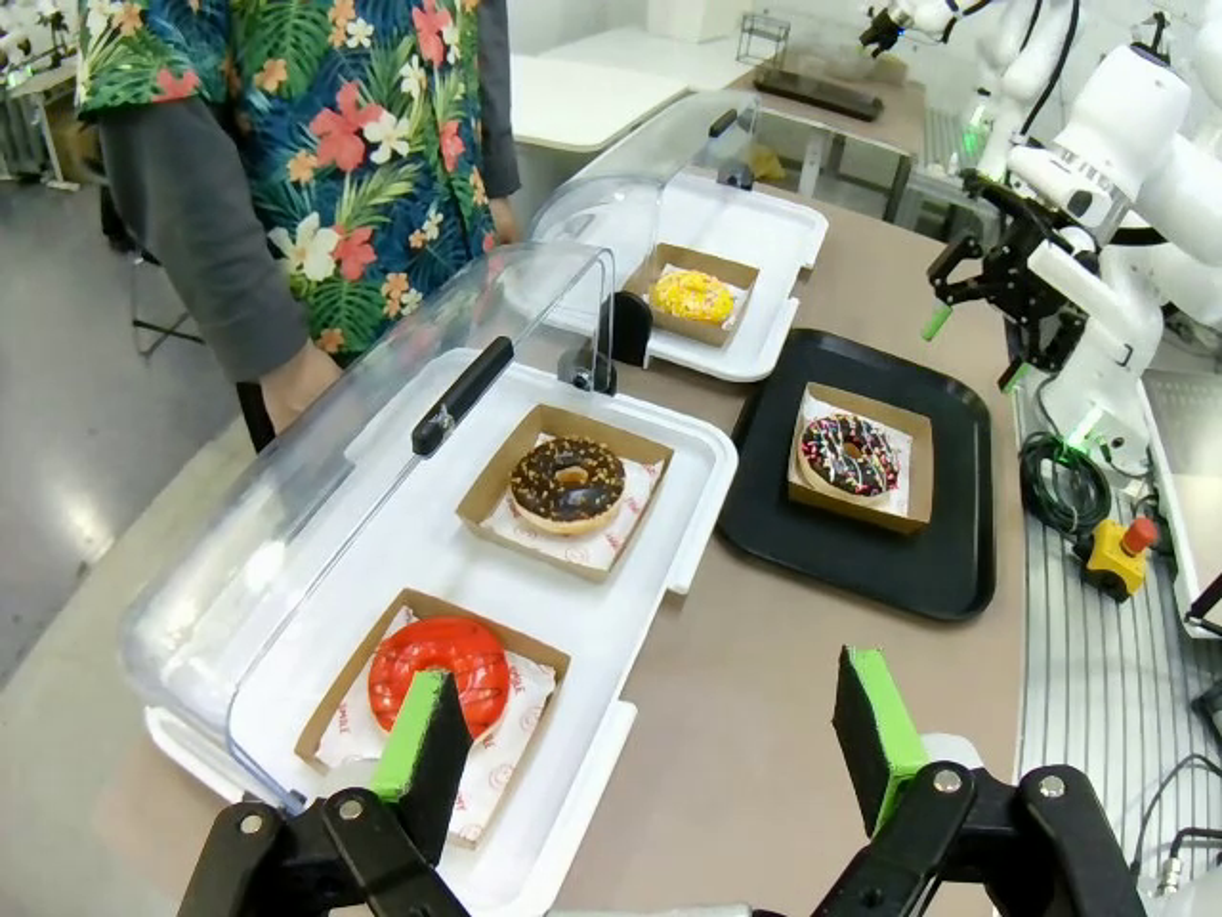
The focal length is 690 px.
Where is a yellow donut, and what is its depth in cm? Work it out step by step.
Location: (690, 295)
Endpoints: (654, 288), (731, 302)
Apparent size = √((731 − 654)² + (302 − 288)²) = 78 px
Real size ≈ 8.7 cm
Depth = focal length × real size ÷ apparent size = 690 × 8.7 ÷ 78 = 77.0 cm
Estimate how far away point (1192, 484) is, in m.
0.747
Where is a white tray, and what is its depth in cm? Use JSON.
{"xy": [770, 234], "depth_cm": 91.0}
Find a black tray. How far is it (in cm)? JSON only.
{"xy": [936, 574], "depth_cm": 55.7}
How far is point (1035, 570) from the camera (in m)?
0.752
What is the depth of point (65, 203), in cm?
275.5
